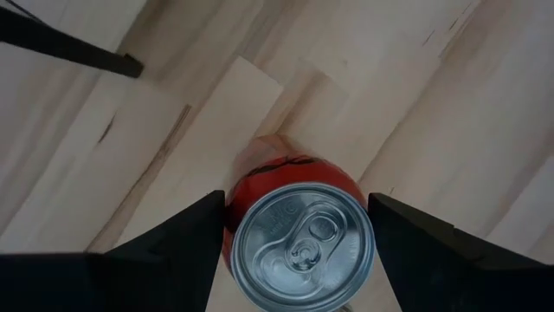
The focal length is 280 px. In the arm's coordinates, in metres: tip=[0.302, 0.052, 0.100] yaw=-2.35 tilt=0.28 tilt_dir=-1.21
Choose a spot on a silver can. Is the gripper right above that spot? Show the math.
Silver can: pixel (303, 254)
Going straight down, the gripper lands at: (304, 207)
Gap right in the picture ≈ -0.003 m
Gap up in the picture ≈ -0.014 m
Picture right, in the arm's axes = (cos(yaw), sin(yaw)) = (cos(-2.35), sin(-2.35)) = (-0.703, -0.711)
Picture up, in the arm's axes = (-sin(yaw), cos(yaw)) = (0.711, -0.703)
Move = gap right × picture right + gap up × picture up = -0.003 × (-0.703, -0.711) + (-0.014) × (0.711, -0.703) = (-0.008, 0.012) m
Target = tip + move = (0.302, 0.052) + (-0.008, 0.012) = (0.294, 0.064) m
Length of the move = √((-0.008)² + 0.012²) = 0.014 m
Lined up (within 0.02 m)? 0.014 < 0.02, so yes
